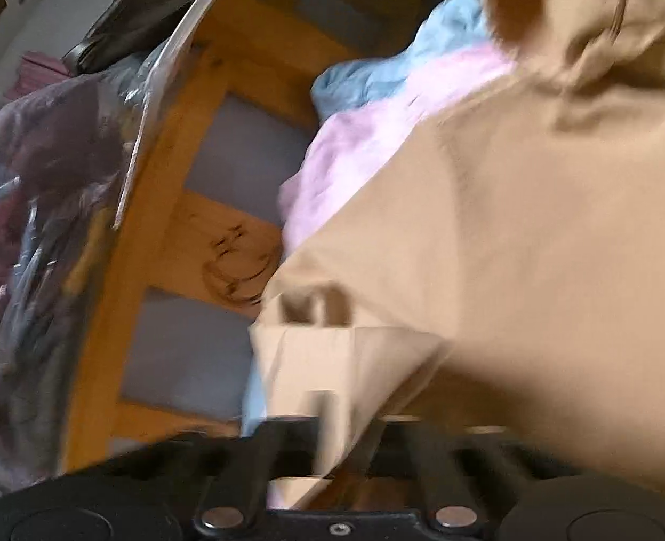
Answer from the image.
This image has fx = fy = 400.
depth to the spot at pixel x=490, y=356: 8 inches
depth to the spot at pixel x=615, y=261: 6 inches
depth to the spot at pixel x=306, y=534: 2 inches
